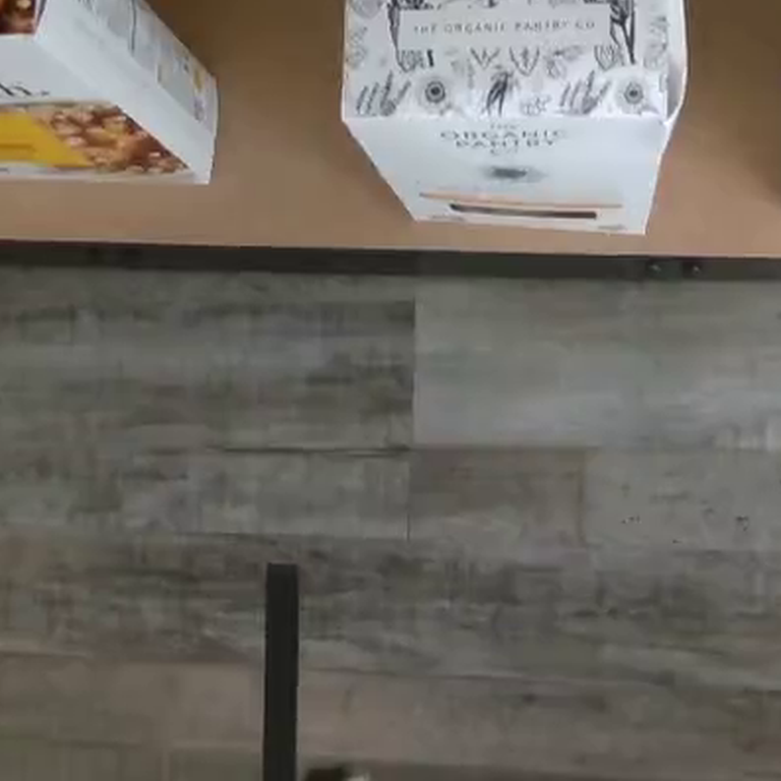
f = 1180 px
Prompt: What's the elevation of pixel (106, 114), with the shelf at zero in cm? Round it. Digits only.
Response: 12

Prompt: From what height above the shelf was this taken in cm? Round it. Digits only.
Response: 59

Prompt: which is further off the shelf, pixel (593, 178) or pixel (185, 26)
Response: pixel (593, 178)

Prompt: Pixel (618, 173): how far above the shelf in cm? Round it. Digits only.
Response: 11

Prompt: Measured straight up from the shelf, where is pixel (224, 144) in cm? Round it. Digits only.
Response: 0

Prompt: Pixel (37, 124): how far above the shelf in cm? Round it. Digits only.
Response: 11

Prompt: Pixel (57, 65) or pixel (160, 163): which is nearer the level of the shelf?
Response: pixel (160, 163)

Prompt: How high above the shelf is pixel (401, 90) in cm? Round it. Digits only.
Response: 18

